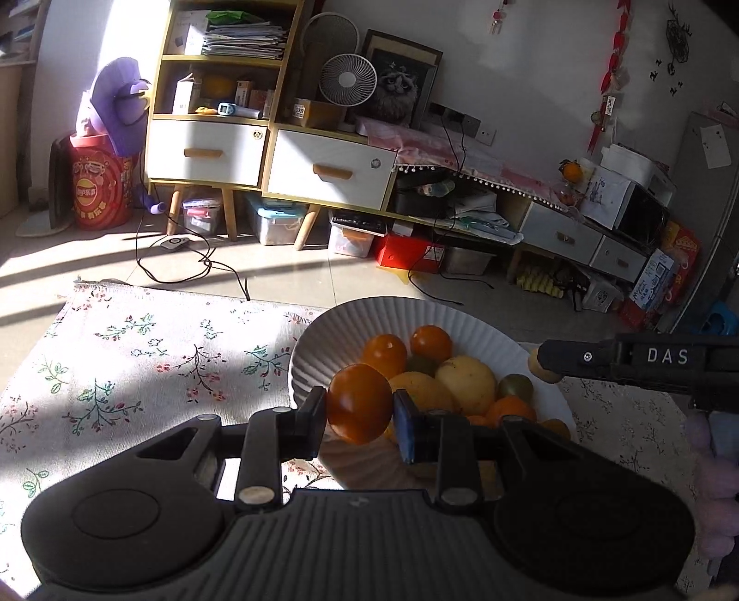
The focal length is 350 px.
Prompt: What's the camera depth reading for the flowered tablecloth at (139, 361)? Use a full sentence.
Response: In this image, the depth of the flowered tablecloth at (139, 361) is roughly 19.6 centimetres.

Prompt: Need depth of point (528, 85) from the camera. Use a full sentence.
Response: Measured from the camera, point (528, 85) is 102.5 centimetres away.

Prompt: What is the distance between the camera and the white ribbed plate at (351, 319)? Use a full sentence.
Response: Judging by eye, the white ribbed plate at (351, 319) is 25.2 centimetres from the camera.

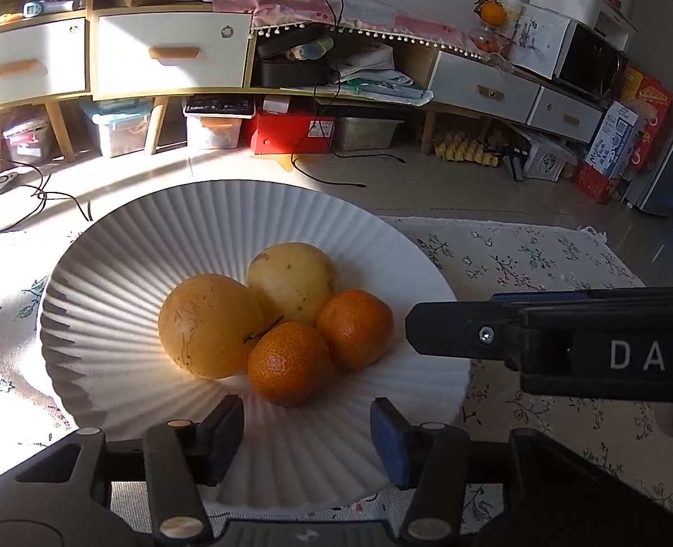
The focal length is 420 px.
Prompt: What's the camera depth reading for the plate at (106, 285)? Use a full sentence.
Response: In this image, the depth of the plate at (106, 285) is roughly 18.4 centimetres.

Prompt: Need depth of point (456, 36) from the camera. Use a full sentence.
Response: Measured from the camera, point (456, 36) is 105.9 centimetres away.

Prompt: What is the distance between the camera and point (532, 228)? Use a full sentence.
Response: Judging by eye, point (532, 228) is 40.7 centimetres from the camera.

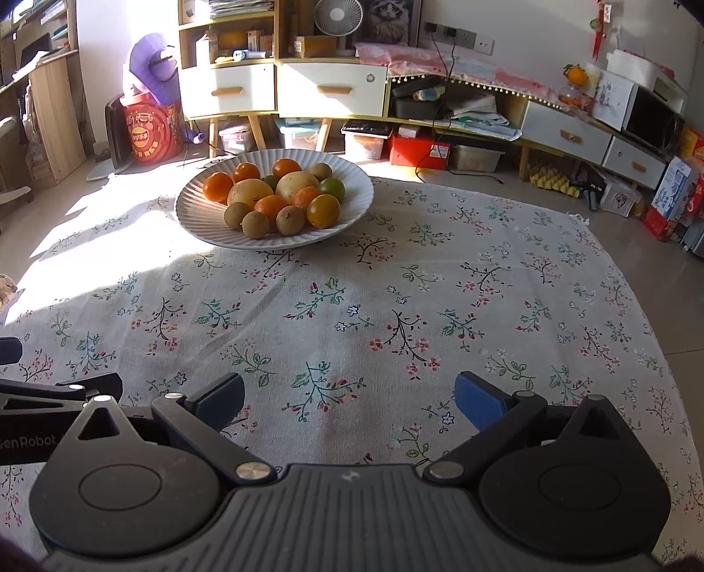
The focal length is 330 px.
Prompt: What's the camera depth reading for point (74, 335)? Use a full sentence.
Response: In this image, the depth of point (74, 335) is roughly 20.9 centimetres.

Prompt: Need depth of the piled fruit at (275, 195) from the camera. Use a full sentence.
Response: Measured from the camera, the piled fruit at (275, 195) is 29.2 centimetres away.

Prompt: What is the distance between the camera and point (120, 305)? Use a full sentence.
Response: Judging by eye, point (120, 305) is 24.1 centimetres from the camera.

